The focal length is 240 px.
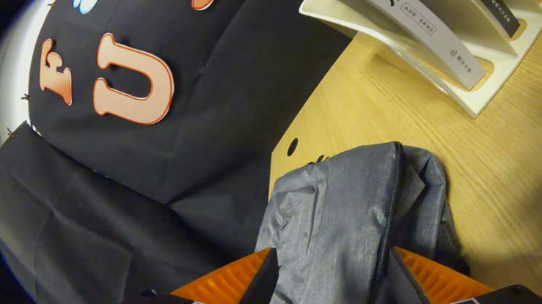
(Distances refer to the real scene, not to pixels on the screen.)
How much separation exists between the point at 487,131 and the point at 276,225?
14.88 inches

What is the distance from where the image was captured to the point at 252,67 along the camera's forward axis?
625 mm

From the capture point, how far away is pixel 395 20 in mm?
159

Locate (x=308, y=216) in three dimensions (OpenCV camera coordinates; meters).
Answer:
(0.052, 0.108, 0.330)

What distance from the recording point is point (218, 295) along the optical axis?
0.09 m

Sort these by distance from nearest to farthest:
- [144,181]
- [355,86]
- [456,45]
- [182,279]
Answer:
1. [456,45]
2. [355,86]
3. [182,279]
4. [144,181]

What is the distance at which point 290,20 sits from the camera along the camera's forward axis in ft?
1.76

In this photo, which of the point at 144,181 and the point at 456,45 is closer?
the point at 456,45

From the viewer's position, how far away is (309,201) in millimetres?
346

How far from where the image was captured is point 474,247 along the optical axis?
0.403 ft

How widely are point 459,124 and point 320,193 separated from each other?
0.21 metres

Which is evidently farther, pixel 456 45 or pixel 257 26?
pixel 257 26

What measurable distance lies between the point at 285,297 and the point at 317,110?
0.49m

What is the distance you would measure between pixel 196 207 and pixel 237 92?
585 mm

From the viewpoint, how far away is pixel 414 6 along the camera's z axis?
13.9cm

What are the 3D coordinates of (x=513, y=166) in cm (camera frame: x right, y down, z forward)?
(19.7, 1.4, 11.5)

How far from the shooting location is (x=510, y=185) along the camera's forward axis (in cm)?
11.4

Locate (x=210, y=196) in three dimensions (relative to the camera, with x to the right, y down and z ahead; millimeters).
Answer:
(-267, 213, 971)

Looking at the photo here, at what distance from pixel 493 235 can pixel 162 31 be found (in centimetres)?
78.8

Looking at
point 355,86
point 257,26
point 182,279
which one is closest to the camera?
point 355,86

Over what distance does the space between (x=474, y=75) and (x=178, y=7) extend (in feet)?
2.19

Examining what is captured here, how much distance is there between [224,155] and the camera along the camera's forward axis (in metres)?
0.83

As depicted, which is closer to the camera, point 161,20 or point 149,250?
point 161,20
